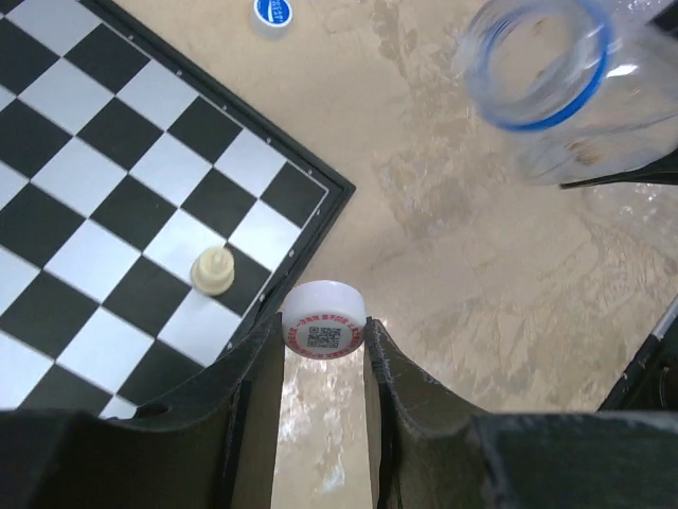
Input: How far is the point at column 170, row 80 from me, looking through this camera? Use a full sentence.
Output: The point at column 170, row 80 appears at a camera distance of 266 mm.
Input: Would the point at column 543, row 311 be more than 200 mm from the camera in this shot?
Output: Yep
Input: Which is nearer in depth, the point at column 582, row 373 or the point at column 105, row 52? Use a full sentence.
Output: Of the point at column 105, row 52 and the point at column 582, row 373, the one nearer the lens is the point at column 105, row 52.
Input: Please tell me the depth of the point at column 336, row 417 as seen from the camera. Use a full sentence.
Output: The point at column 336, row 417 lies at roughly 290 mm from the camera.
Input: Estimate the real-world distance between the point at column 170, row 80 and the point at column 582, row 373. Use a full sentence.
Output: The real-world distance between the point at column 170, row 80 and the point at column 582, row 373 is approximately 412 mm.
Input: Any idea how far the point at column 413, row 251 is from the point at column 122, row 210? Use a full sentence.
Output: The point at column 413, row 251 and the point at column 122, row 210 sit about 208 mm from each other.
